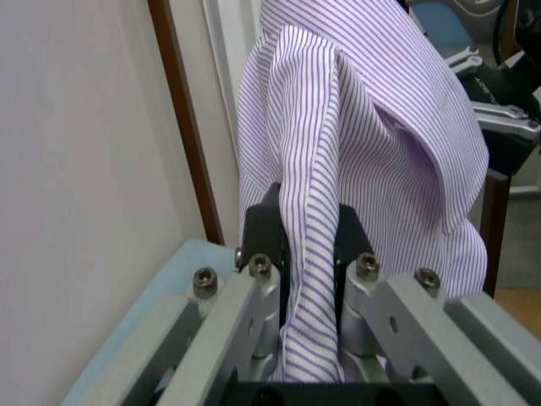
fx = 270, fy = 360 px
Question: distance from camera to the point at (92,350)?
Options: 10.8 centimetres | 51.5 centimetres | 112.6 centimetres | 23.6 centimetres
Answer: 51.5 centimetres

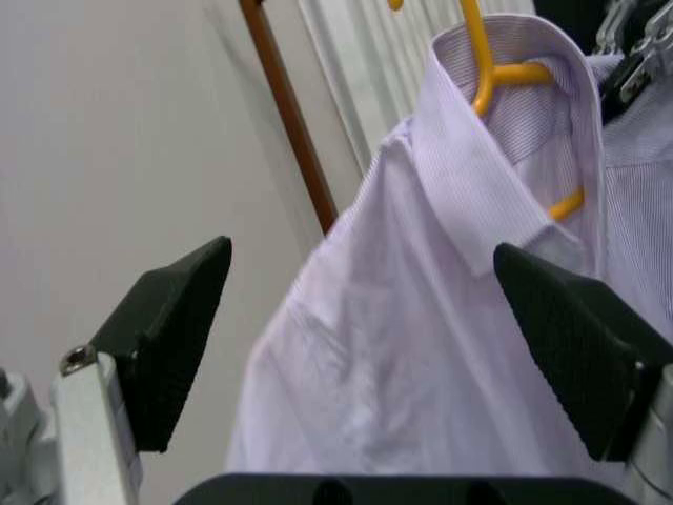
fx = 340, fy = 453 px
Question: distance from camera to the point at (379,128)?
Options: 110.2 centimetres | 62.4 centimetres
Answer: 110.2 centimetres

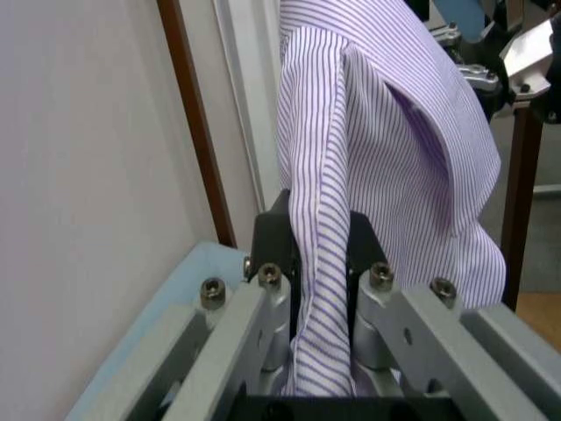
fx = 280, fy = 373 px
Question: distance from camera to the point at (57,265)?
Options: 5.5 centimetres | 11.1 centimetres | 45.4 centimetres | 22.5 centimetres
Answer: 45.4 centimetres

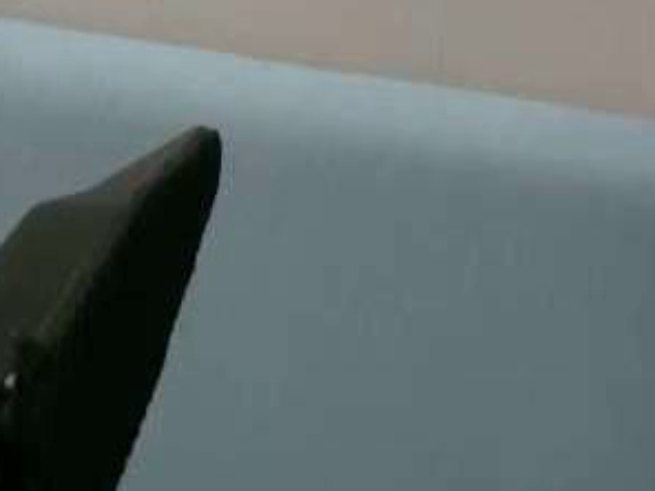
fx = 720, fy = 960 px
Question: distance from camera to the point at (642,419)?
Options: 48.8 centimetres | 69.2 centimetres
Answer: 69.2 centimetres

